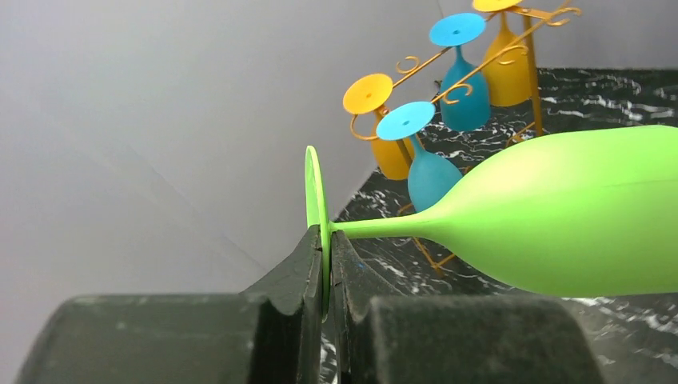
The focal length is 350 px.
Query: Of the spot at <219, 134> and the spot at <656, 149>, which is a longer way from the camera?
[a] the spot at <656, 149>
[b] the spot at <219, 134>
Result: b
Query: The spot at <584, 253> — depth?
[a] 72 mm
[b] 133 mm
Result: b
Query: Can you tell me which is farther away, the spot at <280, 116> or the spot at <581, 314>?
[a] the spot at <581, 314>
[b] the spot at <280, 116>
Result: b
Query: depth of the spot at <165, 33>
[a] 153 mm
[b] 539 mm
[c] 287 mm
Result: b
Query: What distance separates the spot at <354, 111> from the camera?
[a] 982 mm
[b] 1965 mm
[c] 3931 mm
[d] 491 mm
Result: d
